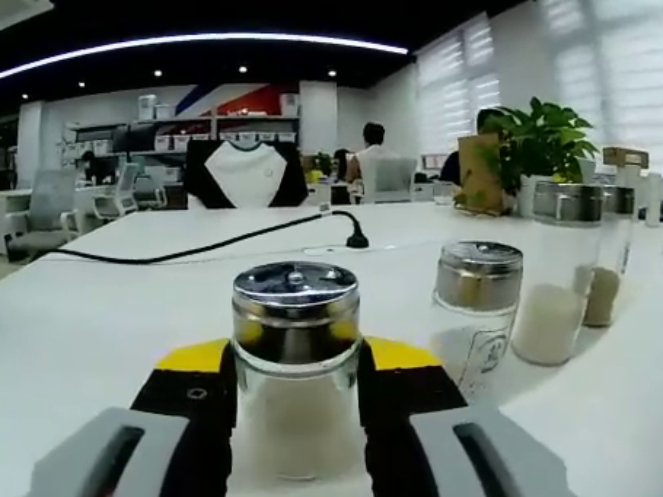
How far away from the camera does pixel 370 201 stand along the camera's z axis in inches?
103.97

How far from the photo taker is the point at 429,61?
3.445 meters

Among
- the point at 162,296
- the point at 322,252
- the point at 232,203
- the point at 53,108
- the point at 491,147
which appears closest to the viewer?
the point at 162,296

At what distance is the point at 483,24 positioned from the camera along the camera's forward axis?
2.319 metres

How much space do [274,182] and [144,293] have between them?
0.891 m

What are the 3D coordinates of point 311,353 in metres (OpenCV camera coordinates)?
(-0.006, 0.032, 0.090)

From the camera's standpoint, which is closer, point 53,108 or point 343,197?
point 343,197

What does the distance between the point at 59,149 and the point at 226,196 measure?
5.387 metres

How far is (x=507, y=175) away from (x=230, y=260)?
0.776 metres

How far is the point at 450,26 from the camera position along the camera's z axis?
2.762m

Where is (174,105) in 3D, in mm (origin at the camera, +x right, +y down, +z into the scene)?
(-2604, -2326, 4198)

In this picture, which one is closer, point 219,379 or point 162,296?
point 219,379

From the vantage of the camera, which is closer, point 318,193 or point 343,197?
point 318,193

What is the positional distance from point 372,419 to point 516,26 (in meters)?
3.299

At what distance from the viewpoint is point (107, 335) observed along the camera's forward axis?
18.9cm

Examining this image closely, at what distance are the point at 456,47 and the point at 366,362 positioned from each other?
3.917m

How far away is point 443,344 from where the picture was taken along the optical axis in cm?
13.7

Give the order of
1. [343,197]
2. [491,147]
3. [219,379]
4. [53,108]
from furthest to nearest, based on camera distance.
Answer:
[53,108] → [343,197] → [491,147] → [219,379]

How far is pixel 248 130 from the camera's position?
4613 millimetres

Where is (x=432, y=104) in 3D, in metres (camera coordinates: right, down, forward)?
(1.384, -1.856, 3.595)

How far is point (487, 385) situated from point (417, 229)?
541 millimetres

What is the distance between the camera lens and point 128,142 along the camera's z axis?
9.168 ft

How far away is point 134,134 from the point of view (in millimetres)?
2818
